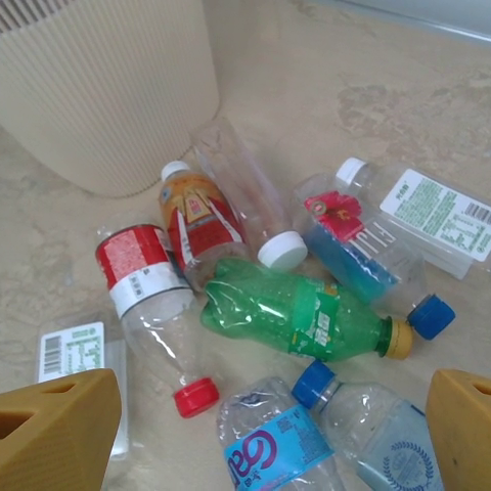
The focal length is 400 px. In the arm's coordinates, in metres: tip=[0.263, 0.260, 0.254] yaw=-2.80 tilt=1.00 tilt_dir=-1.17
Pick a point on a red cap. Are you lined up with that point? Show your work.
Red cap: at (198, 396)
Where the gripper would land if lowered straight down: (305, 446)
Gap right in the image ≈ -0.076 m
Gap up in the image ≈ 0.033 m
Image right, in the arm's axes = (cos(yaw), sin(yaw)) = (cos(-2.80), sin(-2.80)) = (-0.942, -0.335)
Image up, in the arm's axes = (-sin(yaw), cos(yaw)) = (0.335, -0.942)
Move = gap right × image right + gap up × image up = -0.076 × (-0.942, -0.335) + 0.033 × (0.335, -0.942) = (0.083, -0.006) m
Target = tip + move = (0.263, 0.260) + (0.083, -0.006) = (0.346, 0.254) m
Length of the move = √(0.083² + (-0.006)²) = 0.083 m
Lined up (within 0.02 m)? 0.083 ≥ 0.02, so no
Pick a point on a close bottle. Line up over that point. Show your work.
Close bottle: at (371, 427)
Where the gripper would land if lowered straight down: (305, 446)
Gap right in the image ≈ 0.043 m
Gap up in the image ≈ 0.010 m
Image right, in the arm's axes = (cos(yaw), sin(yaw)) = (cos(-2.80), sin(-2.80)) = (-0.942, -0.335)
Image up, in the arm's axes = (-sin(yaw), cos(yaw)) = (0.335, -0.942)
Move = gap right × image right + gap up × image up = 0.043 × (-0.942, -0.335) + 0.010 × (0.335, -0.942) = (-0.037, -0.024) m
Target = tip + move = (0.263, 0.260) + (-0.037, -0.024) = (0.226, 0.236) m
Length of the move = √((-0.037)² + (-0.024)²) = 0.044 m
Lined up already (within 0.02 m)? 0.044 ≥ 0.02, so no
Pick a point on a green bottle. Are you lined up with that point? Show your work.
Green bottle: at (297, 314)
Where the gripper would land if lowered straight down: (305, 446)
Gap right in the image ≈ -0.003 m
Gap up in the image ≈ 0.085 m
Image right, in the arm's axes = (cos(yaw), sin(yaw)) = (cos(-2.80), sin(-2.80)) = (-0.942, -0.335)
Image up, in the arm's axes = (-sin(yaw), cos(yaw)) = (0.335, -0.942)
Move = gap right × image right + gap up × image up = -0.003 × (-0.942, -0.335) + 0.085 × (0.335, -0.942) = (0.031, -0.079) m
Target = tip + move = (0.263, 0.260) + (0.031, -0.079) = (0.294, 0.181) m
Length of the move = √(0.031² + (-0.079)²) = 0.085 m
Lined up (within 0.02 m)? 0.085 ≥ 0.02, so no
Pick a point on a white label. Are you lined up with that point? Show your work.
White label: at (444, 214)
Where the gripper would land if lowered straight down: (305, 446)
Gap right in the image ≈ 0.123 m
Gap up in the image ≈ 0.174 m
Image right, in the arm's axes = (cos(yaw), sin(yaw)) = (cos(-2.80), sin(-2.80)) = (-0.942, -0.335)
Image up, in the arm's axes = (-sin(yaw), cos(yaw)) = (0.335, -0.942)
Move = gap right × image right + gap up × image up = 0.123 × (-0.942, -0.335) + 0.174 × (0.335, -0.942) = (-0.058, -0.205) m
Target = tip + move = (0.263, 0.260) + (-0.058, -0.205) = (0.205, 0.055) m
Length of the move = √((-0.058)² + (-0.205)²) = 0.213 m
Lined up (within 0.02 m)? 0.213 ≥ 0.02, so no
